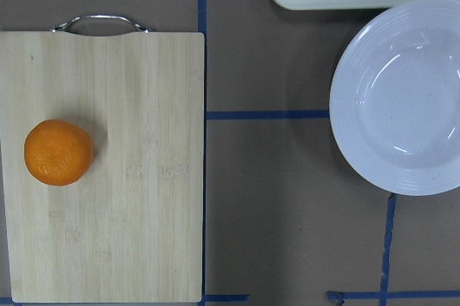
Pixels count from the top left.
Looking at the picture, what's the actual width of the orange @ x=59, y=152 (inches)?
2.7 in
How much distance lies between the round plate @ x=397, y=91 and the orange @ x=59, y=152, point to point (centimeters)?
39.7 cm
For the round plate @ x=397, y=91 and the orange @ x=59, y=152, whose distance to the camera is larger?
the round plate
